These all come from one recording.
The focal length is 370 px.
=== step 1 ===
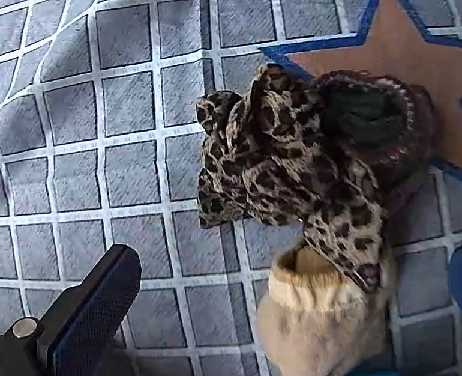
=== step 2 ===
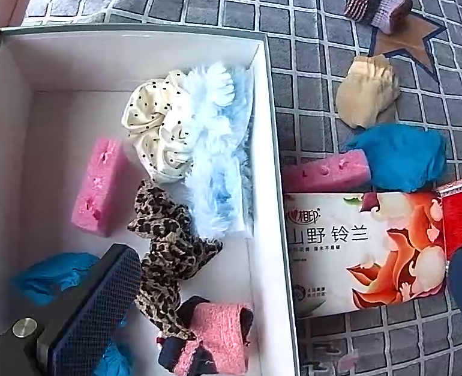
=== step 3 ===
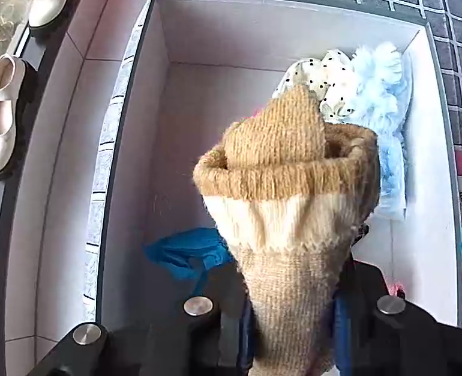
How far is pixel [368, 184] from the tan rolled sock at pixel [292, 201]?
2.3 cm.
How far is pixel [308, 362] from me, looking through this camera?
8.9 cm.
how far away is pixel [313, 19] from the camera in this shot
24.5 cm.
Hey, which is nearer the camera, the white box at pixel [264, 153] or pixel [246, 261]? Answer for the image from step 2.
The white box at pixel [264, 153].
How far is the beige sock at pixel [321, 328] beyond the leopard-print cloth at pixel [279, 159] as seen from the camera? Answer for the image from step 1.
3.2 cm.
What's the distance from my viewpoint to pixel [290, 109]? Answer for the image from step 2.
34.8 cm.
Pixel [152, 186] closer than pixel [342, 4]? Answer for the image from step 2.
Yes.
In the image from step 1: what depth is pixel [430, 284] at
18.6 cm.
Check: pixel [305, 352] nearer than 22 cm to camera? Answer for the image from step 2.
No.
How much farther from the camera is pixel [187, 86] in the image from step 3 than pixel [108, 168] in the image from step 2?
4.9 cm.
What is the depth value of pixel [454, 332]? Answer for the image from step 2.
31.9 cm.
